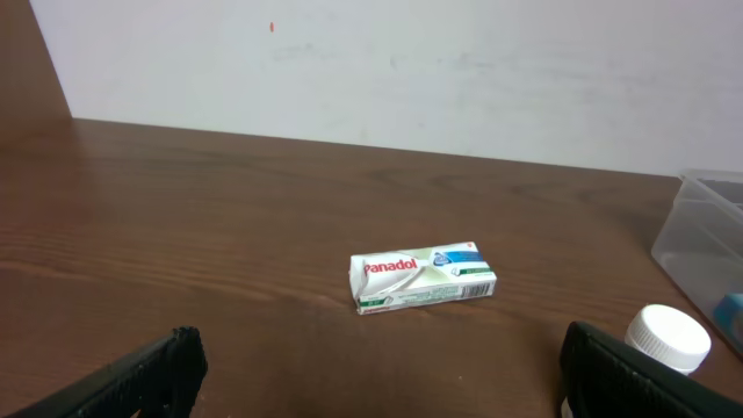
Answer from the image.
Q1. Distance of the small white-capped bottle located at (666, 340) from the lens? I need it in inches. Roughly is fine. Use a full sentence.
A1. The distance from the camera to the small white-capped bottle located at (666, 340) is 7 inches.

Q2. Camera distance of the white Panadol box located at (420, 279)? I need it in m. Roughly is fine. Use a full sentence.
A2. Relative to the camera, the white Panadol box located at (420, 279) sits at a depth of 0.32 meters.

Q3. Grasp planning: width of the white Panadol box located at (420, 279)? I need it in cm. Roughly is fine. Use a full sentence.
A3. The physical width of the white Panadol box located at (420, 279) comes out to 5 centimeters.

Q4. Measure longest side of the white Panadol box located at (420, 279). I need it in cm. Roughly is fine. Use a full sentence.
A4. Judging from the image, the white Panadol box located at (420, 279) is about 13 centimeters long.

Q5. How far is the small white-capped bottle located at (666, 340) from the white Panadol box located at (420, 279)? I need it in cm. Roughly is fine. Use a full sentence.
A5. The actual distance between the small white-capped bottle located at (666, 340) and the white Panadol box located at (420, 279) is close to 17 centimeters.

